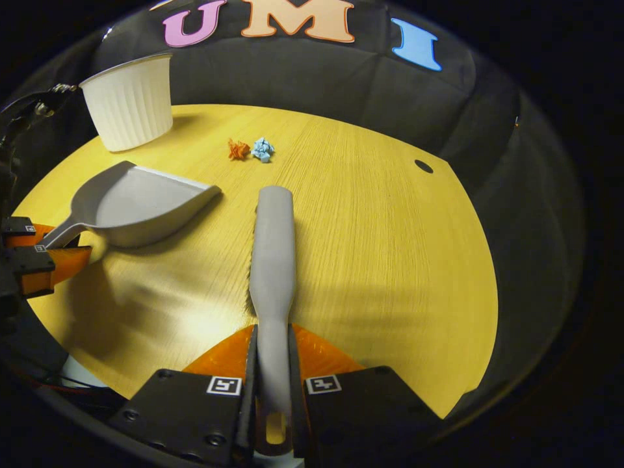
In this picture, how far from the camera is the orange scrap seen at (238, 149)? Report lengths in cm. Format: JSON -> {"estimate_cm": 31.2}
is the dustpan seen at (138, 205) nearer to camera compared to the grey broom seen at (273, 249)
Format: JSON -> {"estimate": false}
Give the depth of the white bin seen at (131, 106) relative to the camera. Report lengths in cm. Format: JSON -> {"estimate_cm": 21.8}
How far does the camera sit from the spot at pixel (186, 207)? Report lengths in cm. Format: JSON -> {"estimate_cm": 19.7}
